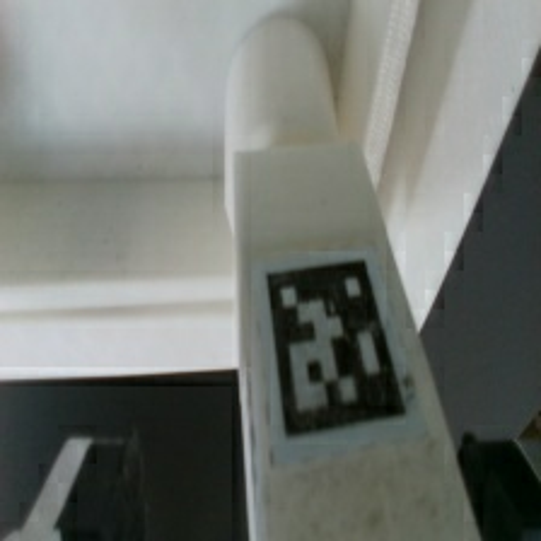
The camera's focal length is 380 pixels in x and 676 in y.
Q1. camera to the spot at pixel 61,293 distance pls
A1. 119 millimetres.

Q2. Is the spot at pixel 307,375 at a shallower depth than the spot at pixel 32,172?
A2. Yes.

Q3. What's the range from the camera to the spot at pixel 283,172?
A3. 90 millimetres.

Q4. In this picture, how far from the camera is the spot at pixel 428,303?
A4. 136 millimetres.

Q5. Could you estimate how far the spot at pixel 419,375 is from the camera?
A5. 69 millimetres.

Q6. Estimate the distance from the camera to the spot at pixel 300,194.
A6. 87 millimetres.

